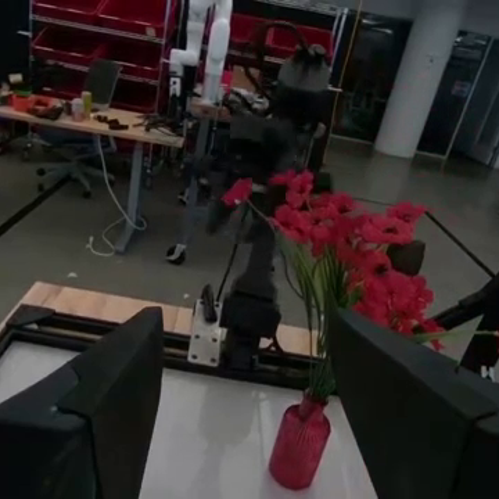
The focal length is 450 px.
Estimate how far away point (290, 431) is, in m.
0.538
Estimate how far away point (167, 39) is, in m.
3.679
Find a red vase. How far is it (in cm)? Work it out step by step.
Location: (305, 430)
Opposite edges: (278, 435), (323, 450)
Size in pixels = √((323 − 278)² + (450 − 435)²) = 47 px
Physical size ≈ 5.6 cm
Depth = focal length × physical size ÷ size in pixels = 450 × 5.6 ÷ 47 = 53.6 cm
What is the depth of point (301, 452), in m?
0.537
